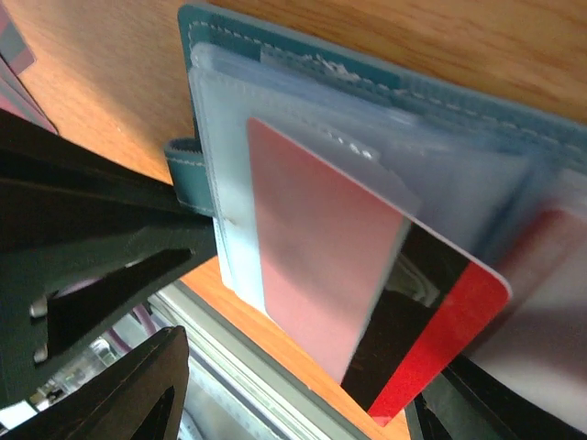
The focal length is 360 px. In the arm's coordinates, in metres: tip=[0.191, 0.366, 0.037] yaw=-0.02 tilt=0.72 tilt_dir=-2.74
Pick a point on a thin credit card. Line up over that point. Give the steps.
Thin credit card: pixel (331, 238)
Spot straight below the gripper: (315, 319)
Gap right in the image ~ 0.002 m
Gap up in the image ~ 0.034 m
Image right, in the arm's axes = (cos(yaw), sin(yaw)) = (cos(-0.02), sin(-0.02)) = (1.000, -0.020)
Image up, in the arm's axes = (-sin(yaw), cos(yaw)) = (0.020, 1.000)
Move = gap right * image right + gap up * image up = 0.002 * (1.000, -0.020) + 0.034 * (0.020, 1.000) = (0.003, 0.034) m
New position = tip + move = (0.191, 0.366) + (0.003, 0.034) = (0.194, 0.400) m
Distance to move = sqrt(0.003**2 + 0.034**2) = 0.034 m
Lined up to begin with (within 0.02 m)? 0.034 >= 0.02, so no
